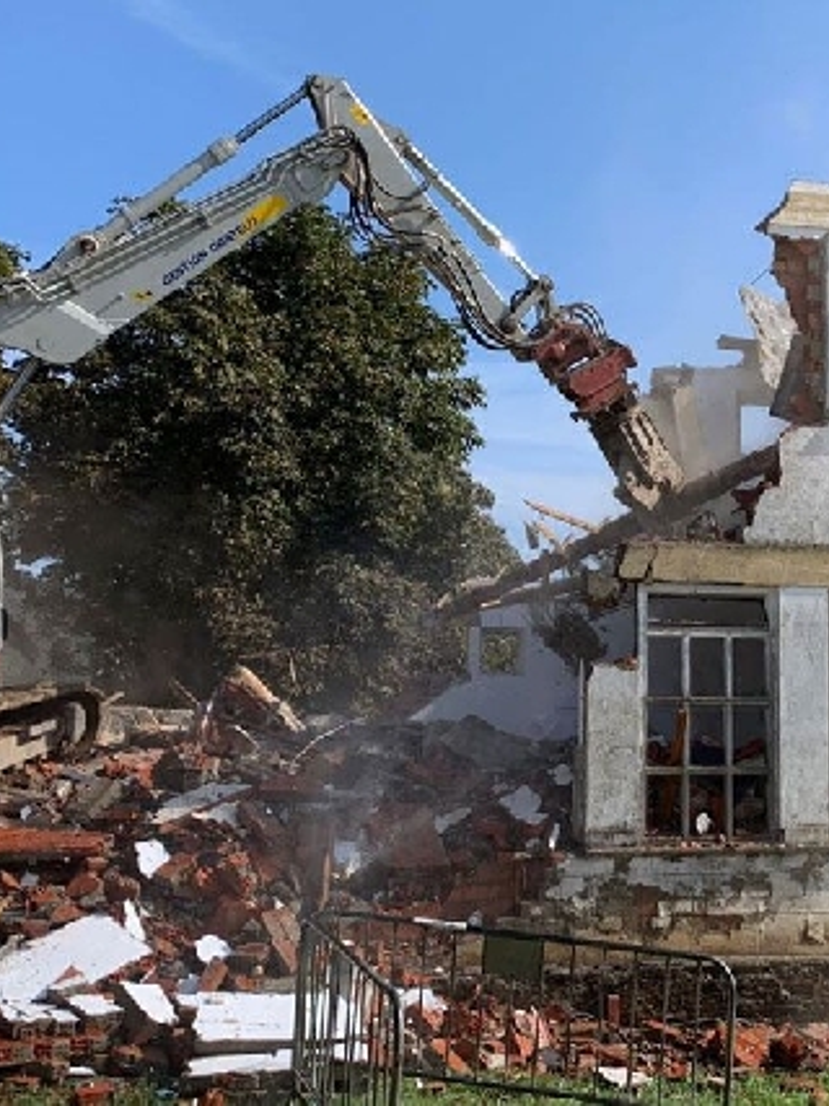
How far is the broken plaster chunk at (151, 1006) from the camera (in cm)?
871.9
